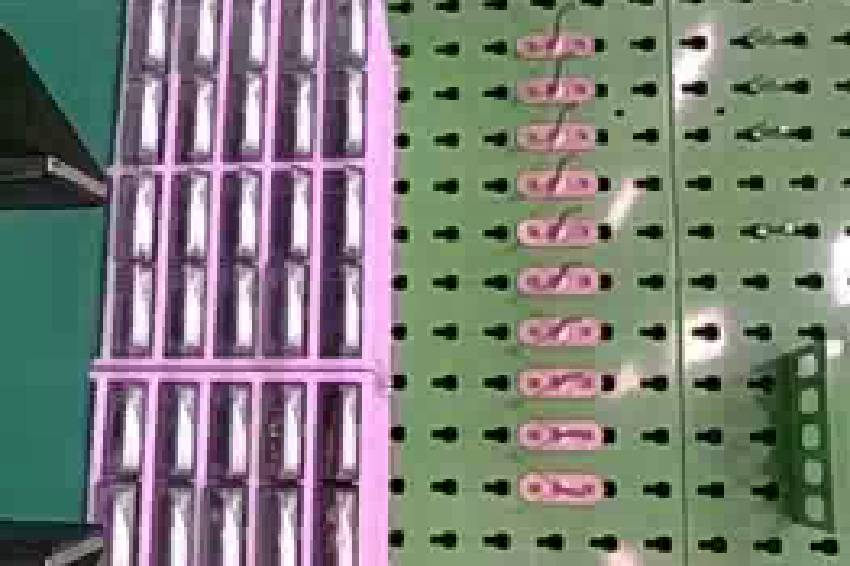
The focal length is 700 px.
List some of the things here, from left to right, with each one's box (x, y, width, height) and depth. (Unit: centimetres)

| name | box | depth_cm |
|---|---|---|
| pink pegboard hook | [517, 317, 91, 32] | 68.1 |
| pink pegboard hook | [517, 207, 84, 42] | 69.1 |
| pink pegboard hook | [517, 262, 84, 36] | 68.4 |
| pink pegboard hook | [517, 32, 78, 29] | 71.7 |
| pink pegboard hook | [517, 78, 78, 29] | 71.0 |
| pink pegboard hook | [517, 158, 84, 43] | 69.8 |
| pink pegboard hook | [517, 107, 81, 45] | 70.3 |
| pink pegboard hook | [520, 472, 88, 33] | 66.1 |
| pink pegboard hook | [520, 420, 91, 30] | 66.8 |
| pink pegboard hook | [520, 369, 84, 32] | 67.4 |

